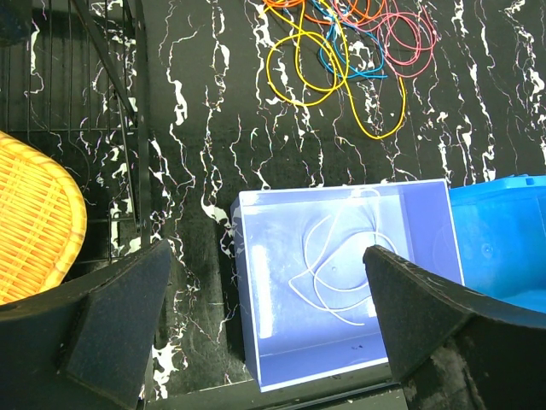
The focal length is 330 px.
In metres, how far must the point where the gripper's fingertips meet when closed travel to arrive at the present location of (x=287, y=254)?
0.218

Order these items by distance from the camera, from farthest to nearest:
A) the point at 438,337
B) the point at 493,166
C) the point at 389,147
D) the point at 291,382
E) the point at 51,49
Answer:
the point at 493,166 → the point at 389,147 → the point at 51,49 → the point at 291,382 → the point at 438,337

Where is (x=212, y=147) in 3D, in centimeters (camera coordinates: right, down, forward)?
(-6.9, -6.7, 36.8)

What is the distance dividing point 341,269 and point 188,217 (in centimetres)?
18.0

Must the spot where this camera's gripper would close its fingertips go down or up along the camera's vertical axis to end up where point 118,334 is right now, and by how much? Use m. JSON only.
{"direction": "down", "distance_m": 0.017}

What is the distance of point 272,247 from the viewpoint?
361 millimetres

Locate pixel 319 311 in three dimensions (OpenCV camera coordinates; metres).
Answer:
(0.049, 0.113, 0.363)

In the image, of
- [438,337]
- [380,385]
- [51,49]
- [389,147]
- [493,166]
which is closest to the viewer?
[438,337]

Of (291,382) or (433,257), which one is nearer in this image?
(291,382)

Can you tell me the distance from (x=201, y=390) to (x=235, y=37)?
1.289 ft

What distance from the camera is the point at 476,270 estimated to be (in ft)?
1.409

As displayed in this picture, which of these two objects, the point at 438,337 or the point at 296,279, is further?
the point at 296,279

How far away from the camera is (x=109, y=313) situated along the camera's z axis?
0.294 ft

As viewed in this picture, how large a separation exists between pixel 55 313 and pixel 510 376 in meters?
0.090

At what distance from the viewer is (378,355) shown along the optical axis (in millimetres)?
306

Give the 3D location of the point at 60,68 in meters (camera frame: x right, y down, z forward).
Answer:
(-0.221, -0.144, 0.339)

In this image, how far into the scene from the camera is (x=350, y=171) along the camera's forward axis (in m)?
0.408

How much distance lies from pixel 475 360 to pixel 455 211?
414 mm

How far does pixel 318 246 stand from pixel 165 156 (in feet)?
0.633

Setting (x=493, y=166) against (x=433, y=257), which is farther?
(x=493, y=166)

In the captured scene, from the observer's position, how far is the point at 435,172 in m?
0.442

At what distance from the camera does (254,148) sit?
381 millimetres

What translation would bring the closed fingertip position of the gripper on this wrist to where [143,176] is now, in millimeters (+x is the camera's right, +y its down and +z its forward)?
(-120, -49, 159)

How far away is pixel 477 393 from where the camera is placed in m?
0.072

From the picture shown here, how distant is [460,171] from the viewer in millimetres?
454

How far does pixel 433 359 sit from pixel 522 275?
1.533ft

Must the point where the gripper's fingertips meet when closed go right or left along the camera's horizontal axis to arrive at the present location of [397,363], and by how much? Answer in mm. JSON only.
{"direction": "right", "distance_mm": 44}
